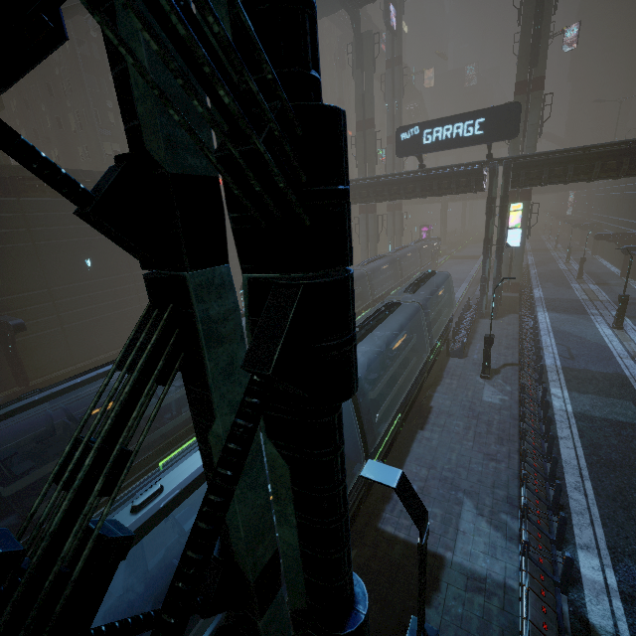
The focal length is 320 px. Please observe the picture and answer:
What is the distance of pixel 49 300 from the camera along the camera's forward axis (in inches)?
883

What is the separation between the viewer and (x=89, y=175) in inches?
964

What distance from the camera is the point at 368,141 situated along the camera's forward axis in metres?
36.2

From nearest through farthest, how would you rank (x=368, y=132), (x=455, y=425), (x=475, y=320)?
1. (x=455, y=425)
2. (x=475, y=320)
3. (x=368, y=132)

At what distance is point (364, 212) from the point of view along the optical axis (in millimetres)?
38906

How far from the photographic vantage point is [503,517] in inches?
388

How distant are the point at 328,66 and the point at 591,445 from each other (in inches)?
3298

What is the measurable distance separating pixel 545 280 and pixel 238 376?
44.8 metres

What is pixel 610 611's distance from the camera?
743cm

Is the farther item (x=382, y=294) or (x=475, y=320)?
(x=382, y=294)

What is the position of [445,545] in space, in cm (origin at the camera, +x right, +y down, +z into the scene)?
(369, 655, 918)

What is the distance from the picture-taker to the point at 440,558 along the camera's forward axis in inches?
348

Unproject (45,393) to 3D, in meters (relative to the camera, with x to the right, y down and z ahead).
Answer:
(-7.81, 2.15, 9.11)

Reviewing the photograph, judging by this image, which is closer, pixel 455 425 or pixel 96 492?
pixel 96 492

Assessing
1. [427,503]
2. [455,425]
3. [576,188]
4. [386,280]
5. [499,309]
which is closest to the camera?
[427,503]

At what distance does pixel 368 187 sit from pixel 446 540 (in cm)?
2576

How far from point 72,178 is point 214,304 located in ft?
2.96

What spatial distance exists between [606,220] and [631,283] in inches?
790

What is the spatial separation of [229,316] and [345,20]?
72610mm

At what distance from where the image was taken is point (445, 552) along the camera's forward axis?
900 centimetres

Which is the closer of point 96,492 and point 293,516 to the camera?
point 96,492

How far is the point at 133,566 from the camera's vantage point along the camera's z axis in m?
5.64

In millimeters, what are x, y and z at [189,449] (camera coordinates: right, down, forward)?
(-4954, 5069, 12242)
